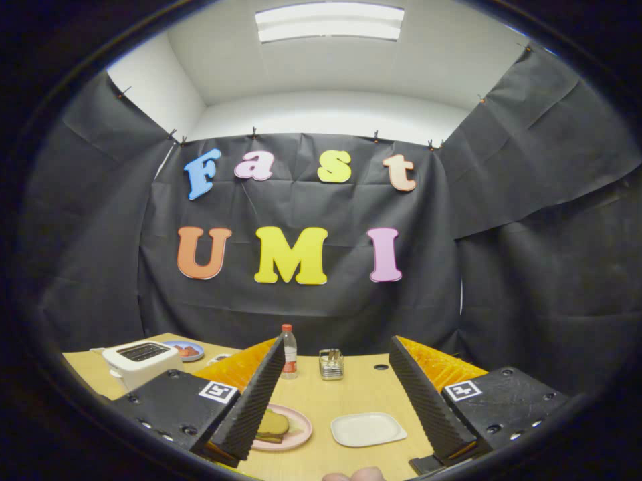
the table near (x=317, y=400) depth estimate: 43 cm.
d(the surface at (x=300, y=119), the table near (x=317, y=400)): 186 cm.
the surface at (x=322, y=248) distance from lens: 106 cm.
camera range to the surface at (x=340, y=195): 113 cm.
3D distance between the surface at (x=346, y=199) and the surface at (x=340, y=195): 4 cm.
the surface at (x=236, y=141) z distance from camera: 119 cm.
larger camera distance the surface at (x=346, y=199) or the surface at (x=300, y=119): The surface at (x=300, y=119).
